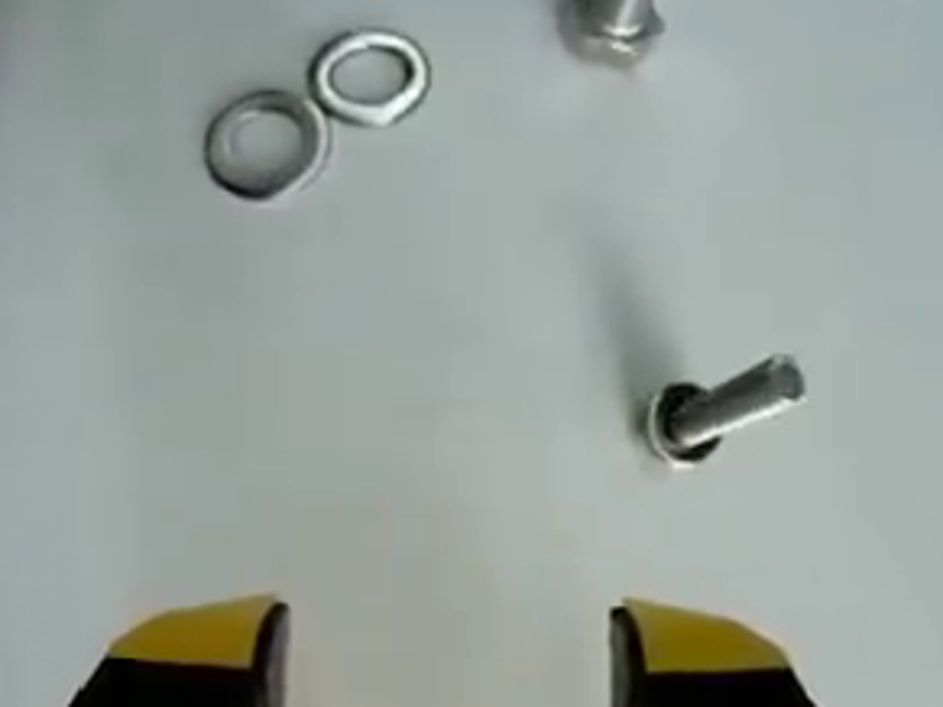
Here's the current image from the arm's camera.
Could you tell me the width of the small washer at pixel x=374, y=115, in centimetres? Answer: Roughly 3.5 cm.
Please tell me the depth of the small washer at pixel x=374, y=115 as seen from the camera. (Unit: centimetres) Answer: Its depth is about 18.9 cm.
